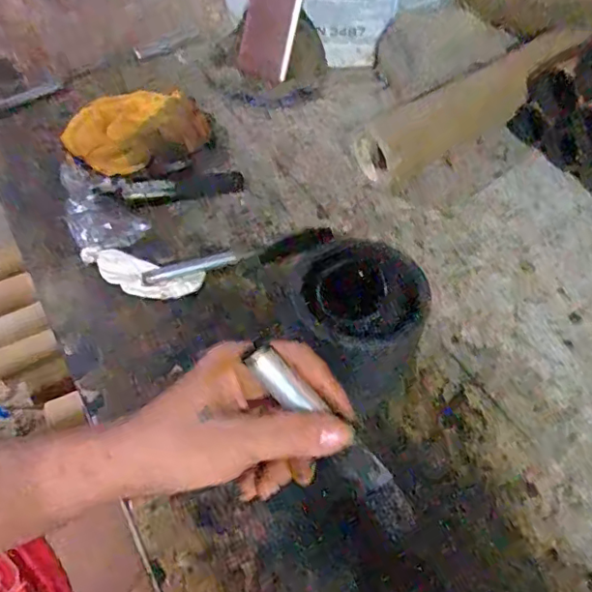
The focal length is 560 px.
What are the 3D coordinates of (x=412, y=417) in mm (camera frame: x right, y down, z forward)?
(92, 96, 443)

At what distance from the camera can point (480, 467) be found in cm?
42.7

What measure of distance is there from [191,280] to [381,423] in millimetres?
220

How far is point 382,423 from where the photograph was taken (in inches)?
17.01

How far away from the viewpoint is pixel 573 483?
42.3 cm

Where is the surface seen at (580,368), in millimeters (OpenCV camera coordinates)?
(248, 63, 486)

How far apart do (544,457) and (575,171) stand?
0.35m

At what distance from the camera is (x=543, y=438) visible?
1.459ft

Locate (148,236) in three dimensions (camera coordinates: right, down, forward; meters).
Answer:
(-0.148, -0.060, 0.567)

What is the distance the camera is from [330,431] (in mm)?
300

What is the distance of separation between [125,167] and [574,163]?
19.79 inches

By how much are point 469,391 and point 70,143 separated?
0.50 m

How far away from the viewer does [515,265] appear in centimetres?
56.0

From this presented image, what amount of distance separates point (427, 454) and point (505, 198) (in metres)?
0.33

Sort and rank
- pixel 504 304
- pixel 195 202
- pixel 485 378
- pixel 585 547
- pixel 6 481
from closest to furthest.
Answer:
1. pixel 6 481
2. pixel 585 547
3. pixel 485 378
4. pixel 504 304
5. pixel 195 202

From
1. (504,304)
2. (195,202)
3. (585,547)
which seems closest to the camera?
(585,547)

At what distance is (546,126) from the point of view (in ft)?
2.12

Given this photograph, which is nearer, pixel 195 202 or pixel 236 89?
pixel 195 202

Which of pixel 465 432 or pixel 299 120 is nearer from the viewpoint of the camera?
pixel 465 432

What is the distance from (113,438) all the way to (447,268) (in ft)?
1.20

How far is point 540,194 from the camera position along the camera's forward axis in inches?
24.44

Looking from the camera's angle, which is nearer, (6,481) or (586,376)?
(6,481)

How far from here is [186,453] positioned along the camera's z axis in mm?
295
